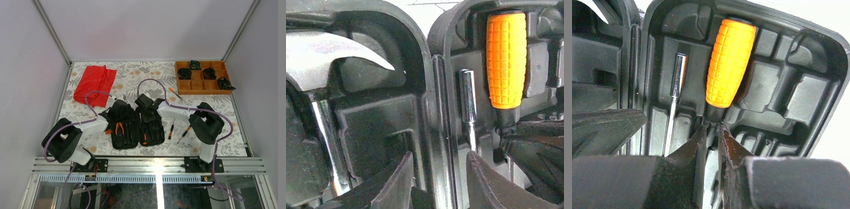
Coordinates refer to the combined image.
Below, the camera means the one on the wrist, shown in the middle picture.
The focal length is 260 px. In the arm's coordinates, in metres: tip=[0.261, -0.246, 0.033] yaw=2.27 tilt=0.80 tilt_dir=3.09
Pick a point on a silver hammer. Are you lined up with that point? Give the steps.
Silver hammer: at (318, 58)
Where the gripper would land, going straight down: (438, 156)
Gap right in the picture: about -0.056 m
Gap up in the picture: about 0.058 m
Picture right, in the arm's axes = (cos(yaw), sin(yaw)) = (cos(2.27), sin(2.27)) = (-0.644, 0.765)
Picture up, in the arm's axes = (-sin(yaw), cos(yaw)) = (-0.765, -0.644)
Move = gap right * picture right + gap up * picture up = -0.056 * (-0.644, 0.765) + 0.058 * (-0.765, -0.644) = (-0.008, -0.080) m
Goal = tip + move = (0.261, -0.246) + (-0.008, -0.080) = (0.253, -0.326) m
Distance to move = sqrt((-0.008)^2 + (-0.080)^2) = 0.080 m
Lined up (within 0.02 m)? 0.080 >= 0.02, so no
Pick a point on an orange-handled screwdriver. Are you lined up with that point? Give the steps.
Orange-handled screwdriver: at (506, 58)
Where the gripper would land, going straight down: (438, 156)
Gap right in the picture: about 0.058 m
Gap up in the picture: about 0.053 m
Picture right, in the arm's axes = (cos(yaw), sin(yaw)) = (cos(2.27), sin(2.27)) = (-0.644, 0.765)
Picture up, in the arm's axes = (-sin(yaw), cos(yaw)) = (-0.765, -0.644)
Move = gap right * picture right + gap up * picture up = 0.058 * (-0.644, 0.765) + 0.053 * (-0.765, -0.644) = (-0.078, 0.010) m
Goal = tip + move = (0.261, -0.246) + (-0.078, 0.010) = (0.183, -0.236) m
Distance to move = sqrt((-0.078)^2 + 0.010^2) = 0.079 m
Lined up (within 0.02 m)? 0.079 >= 0.02, so no
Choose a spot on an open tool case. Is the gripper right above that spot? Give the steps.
Open tool case: at (561, 34)
Where the gripper would land, going straight down: (438, 156)
Gap right in the picture: about 0.125 m
Gap up in the picture: about 0.069 m
Picture right, in the arm's axes = (cos(yaw), sin(yaw)) = (cos(2.27), sin(2.27)) = (-0.644, 0.765)
Picture up, in the arm's axes = (-sin(yaw), cos(yaw)) = (-0.765, -0.644)
Move = gap right * picture right + gap up * picture up = 0.125 * (-0.644, 0.765) + 0.069 * (-0.765, -0.644) = (-0.133, 0.051) m
Goal = tip + move = (0.261, -0.246) + (-0.133, 0.051) = (0.128, -0.195) m
Distance to move = sqrt((-0.133)^2 + 0.051^2) = 0.142 m
Lined up (within 0.02 m)? 0.142 >= 0.02, so no
